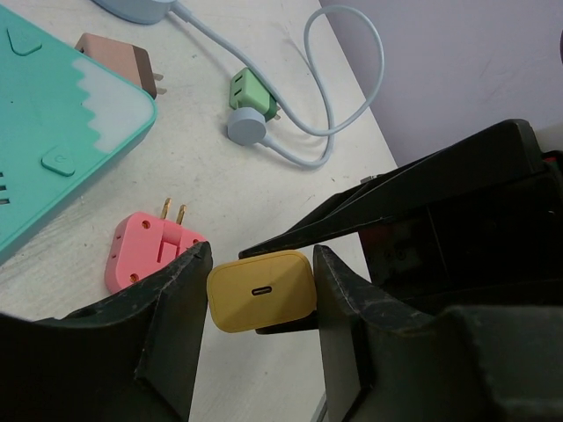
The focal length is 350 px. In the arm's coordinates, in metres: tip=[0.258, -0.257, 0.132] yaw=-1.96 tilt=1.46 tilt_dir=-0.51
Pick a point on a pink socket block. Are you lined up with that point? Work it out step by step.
Pink socket block: at (149, 242)
Spot straight below the gripper: (262, 253)
Offset right in the picture ~ -0.003 m
Offset up in the picture ~ 0.034 m
Picture right, in the arm's axes = (cos(yaw), sin(yaw)) = (cos(-1.96), sin(-1.96)) = (-0.379, -0.925)
Picture up, in the arm's axes = (-sin(yaw), cos(yaw)) = (0.925, -0.379)
Move = offset right * picture right + offset up * picture up = -0.003 * (-0.379, -0.925) + 0.034 * (0.925, -0.379) = (0.033, -0.010) m
Target = tip + move = (0.258, -0.257) + (0.033, -0.010) = (0.291, -0.267) m
Distance to move = sqrt(0.033**2 + (-0.010)**2) = 0.034 m
Lined up (within 0.02 m)? 0.034 >= 0.02, so no
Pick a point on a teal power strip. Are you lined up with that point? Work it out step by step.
Teal power strip: at (73, 118)
Spot straight below the gripper: (262, 253)
Offset right in the picture ~ -0.073 m
Offset up in the picture ~ 0.073 m
Picture right, in the arm's axes = (cos(yaw), sin(yaw)) = (cos(-1.96), sin(-1.96)) = (-0.379, -0.925)
Picture up, in the arm's axes = (-sin(yaw), cos(yaw)) = (0.925, -0.379)
Move = offset right * picture right + offset up * picture up = -0.073 * (-0.379, -0.925) + 0.073 * (0.925, -0.379) = (0.095, 0.040) m
Target = tip + move = (0.258, -0.257) + (0.095, 0.040) = (0.353, -0.217) m
Distance to move = sqrt(0.095**2 + 0.040**2) = 0.103 m
Lined up (within 0.02 m)? 0.103 >= 0.02, so no
